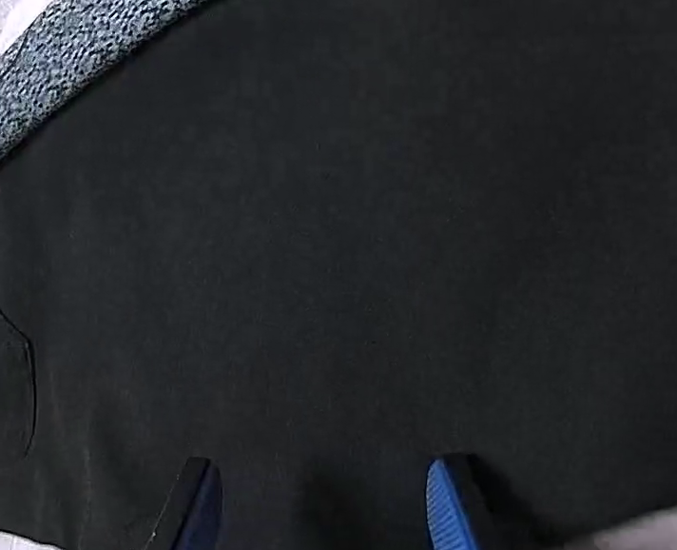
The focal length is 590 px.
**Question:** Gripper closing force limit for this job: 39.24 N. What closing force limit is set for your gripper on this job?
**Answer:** 39.24 N

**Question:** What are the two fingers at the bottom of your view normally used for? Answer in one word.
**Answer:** Gripping

**Question:** between pixel (184,308) and the point at (479,151) which is further from camera
**Answer:** Pixel (184,308)

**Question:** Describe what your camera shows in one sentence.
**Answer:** A large piece of black fabric fills most of the view, with a speckled grey-blue textured material at the top left and two dark gripper fingers, at least one with a blue ridged pad, at the bottom.

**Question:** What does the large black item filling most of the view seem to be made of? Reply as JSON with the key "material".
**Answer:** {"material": "fabric"}

